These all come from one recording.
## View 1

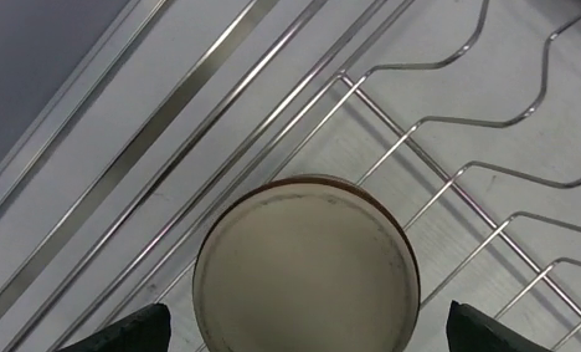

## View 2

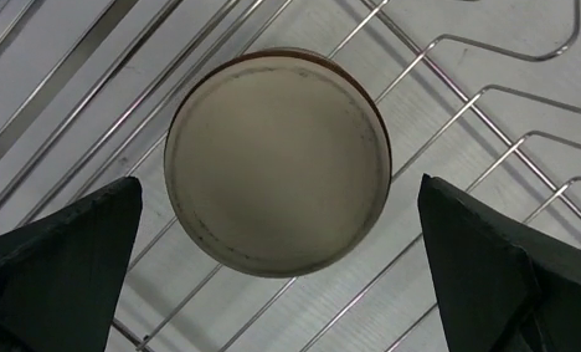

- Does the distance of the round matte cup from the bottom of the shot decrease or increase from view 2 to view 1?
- Decrease.
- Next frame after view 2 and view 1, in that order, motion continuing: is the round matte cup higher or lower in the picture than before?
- Lower.
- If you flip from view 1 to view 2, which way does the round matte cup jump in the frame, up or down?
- Up.
